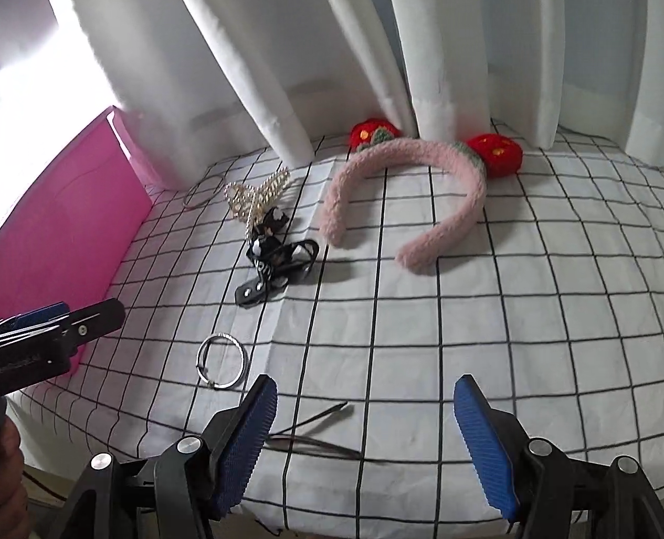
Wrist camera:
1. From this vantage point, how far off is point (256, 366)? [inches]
9.1
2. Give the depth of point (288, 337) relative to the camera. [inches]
9.4
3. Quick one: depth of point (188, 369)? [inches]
9.8
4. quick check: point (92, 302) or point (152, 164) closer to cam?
point (92, 302)
